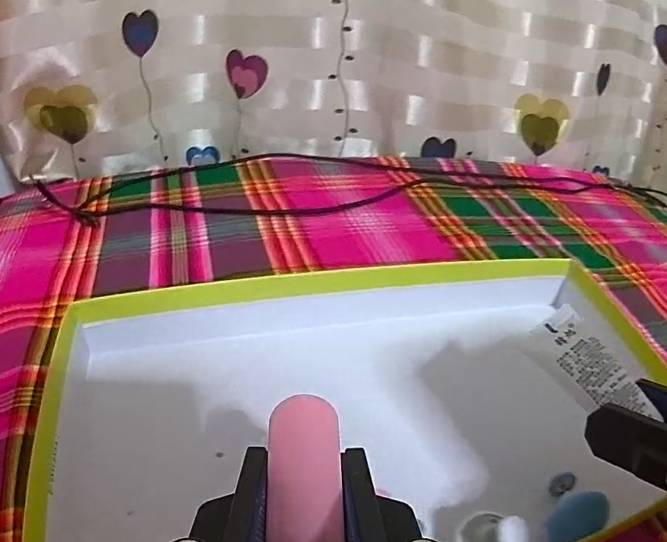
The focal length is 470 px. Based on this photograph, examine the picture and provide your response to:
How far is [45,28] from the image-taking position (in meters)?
0.292

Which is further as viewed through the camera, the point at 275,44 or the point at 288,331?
the point at 275,44

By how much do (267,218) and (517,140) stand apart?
1.128 feet

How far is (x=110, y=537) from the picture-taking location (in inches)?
5.42

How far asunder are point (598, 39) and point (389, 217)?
38.1 centimetres

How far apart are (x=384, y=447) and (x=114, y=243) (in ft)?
0.765

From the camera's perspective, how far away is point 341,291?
23.2 cm

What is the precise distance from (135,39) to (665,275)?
0.510 m

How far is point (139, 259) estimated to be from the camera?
0.290m

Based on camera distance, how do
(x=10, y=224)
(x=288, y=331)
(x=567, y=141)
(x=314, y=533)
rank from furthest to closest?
(x=567, y=141)
(x=10, y=224)
(x=288, y=331)
(x=314, y=533)

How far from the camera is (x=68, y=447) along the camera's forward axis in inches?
6.23

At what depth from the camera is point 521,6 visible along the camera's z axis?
0.429 m

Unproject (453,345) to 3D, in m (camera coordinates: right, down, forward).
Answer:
(0.063, 0.038, 0.238)

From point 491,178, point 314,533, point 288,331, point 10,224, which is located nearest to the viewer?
point 314,533

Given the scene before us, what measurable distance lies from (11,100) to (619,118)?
27.57 inches

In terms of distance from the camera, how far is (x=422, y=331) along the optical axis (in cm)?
24.4

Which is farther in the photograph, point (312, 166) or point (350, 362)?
point (312, 166)

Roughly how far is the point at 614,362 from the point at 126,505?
0.189 metres

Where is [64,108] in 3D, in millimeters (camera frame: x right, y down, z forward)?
(-232, -152, 350)

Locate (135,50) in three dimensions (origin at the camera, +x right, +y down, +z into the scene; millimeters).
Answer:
(-174, -207, 368)

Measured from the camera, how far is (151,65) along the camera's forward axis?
388 mm

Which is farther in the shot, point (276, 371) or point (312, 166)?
point (312, 166)

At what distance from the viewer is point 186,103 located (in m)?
0.423
